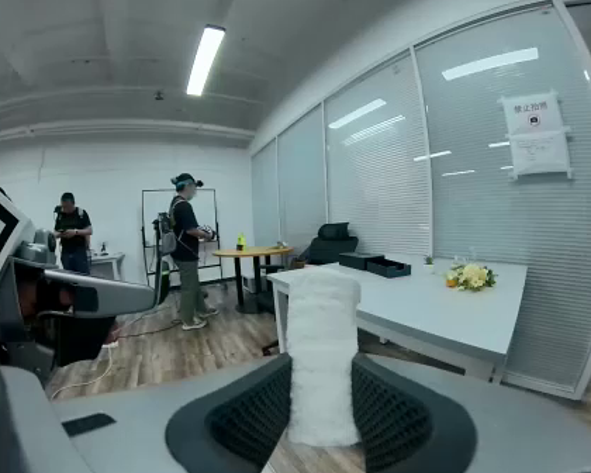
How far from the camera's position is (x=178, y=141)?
3.613 meters

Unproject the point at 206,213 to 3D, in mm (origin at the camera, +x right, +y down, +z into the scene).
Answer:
(-1589, -418, 3687)

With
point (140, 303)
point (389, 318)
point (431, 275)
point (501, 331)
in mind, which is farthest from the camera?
point (431, 275)

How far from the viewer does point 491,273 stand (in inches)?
23.75

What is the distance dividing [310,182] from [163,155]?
2879 mm

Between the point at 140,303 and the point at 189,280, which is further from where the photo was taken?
the point at 189,280

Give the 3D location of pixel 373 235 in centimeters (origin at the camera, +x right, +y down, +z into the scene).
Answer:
(67.0, -1.0, 174.8)

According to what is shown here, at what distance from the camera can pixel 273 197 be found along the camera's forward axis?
11.003 feet

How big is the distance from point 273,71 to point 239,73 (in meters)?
0.581

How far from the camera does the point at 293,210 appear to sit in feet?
9.371

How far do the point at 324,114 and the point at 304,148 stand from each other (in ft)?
1.608

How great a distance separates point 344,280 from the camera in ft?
0.367

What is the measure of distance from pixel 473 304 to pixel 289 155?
2820 mm

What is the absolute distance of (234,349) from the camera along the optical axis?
1.705 metres

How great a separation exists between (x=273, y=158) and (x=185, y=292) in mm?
2306

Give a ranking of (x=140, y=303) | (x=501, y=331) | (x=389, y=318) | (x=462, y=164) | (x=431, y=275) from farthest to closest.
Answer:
(x=462, y=164) → (x=431, y=275) → (x=389, y=318) → (x=501, y=331) → (x=140, y=303)

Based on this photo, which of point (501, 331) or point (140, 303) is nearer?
point (140, 303)

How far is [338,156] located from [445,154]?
1.081 m

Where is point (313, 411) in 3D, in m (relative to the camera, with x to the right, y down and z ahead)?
(0.007, 0.087, 0.087)

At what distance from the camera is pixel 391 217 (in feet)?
5.194

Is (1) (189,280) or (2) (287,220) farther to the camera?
(2) (287,220)

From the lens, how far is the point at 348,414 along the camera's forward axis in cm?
8.5

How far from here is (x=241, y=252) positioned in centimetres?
240.7
